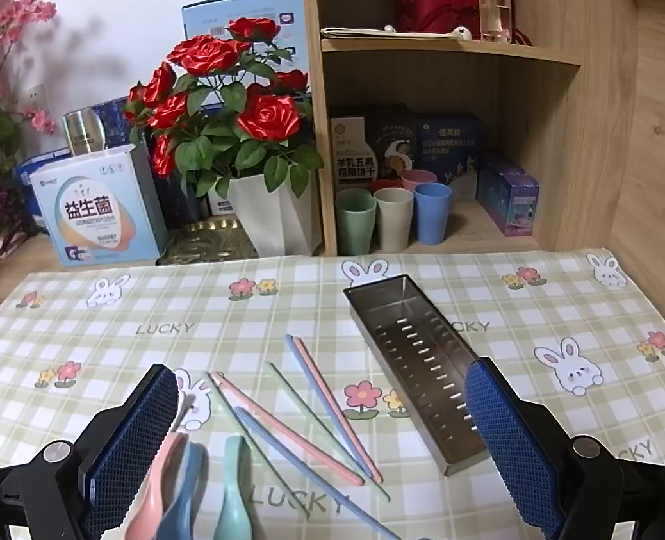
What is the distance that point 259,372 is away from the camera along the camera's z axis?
46.8cm

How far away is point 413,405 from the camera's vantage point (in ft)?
1.201

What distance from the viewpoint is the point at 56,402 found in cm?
41.5

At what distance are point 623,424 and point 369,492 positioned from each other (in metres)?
0.305

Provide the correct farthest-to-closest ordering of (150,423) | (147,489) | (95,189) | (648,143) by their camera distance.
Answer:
1. (95,189)
2. (648,143)
3. (147,489)
4. (150,423)

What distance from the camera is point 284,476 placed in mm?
347

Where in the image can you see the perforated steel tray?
(414,353)

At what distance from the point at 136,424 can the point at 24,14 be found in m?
0.986

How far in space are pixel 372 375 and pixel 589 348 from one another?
0.996 feet

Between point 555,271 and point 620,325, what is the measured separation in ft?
0.521

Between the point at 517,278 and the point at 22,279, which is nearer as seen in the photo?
the point at 517,278

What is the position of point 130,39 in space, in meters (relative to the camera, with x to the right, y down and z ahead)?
(-0.494, -0.570, 0.762)

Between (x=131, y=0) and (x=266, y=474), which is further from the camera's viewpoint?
(x=131, y=0)

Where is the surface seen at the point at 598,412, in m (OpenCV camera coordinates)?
(0.313, 0.166, 0.365)

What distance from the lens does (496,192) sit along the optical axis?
77.8 cm

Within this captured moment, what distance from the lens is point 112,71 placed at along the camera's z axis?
2.635 ft

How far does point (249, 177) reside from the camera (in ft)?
1.912

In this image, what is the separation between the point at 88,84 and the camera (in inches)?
32.14
